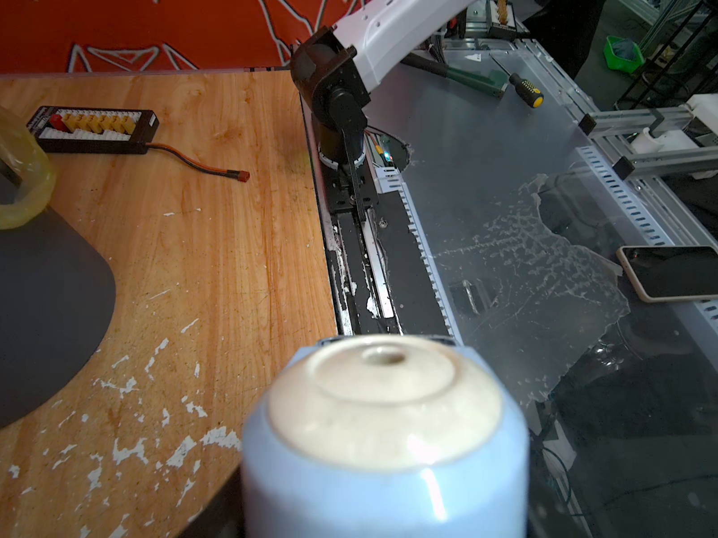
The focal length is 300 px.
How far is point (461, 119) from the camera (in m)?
0.539
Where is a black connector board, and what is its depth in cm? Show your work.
Pixel: (70, 129)
Opposite edges: (92, 152), (93, 108)
Apparent span = √((93 - 92)² + (152 - 108)²) = 44 px
Physical span ≈ 6.2 cm
Depth = focal length · physical span / apparent span = 300 · 6.2 / 44 = 42.3 cm
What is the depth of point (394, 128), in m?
0.505
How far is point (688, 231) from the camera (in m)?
0.465
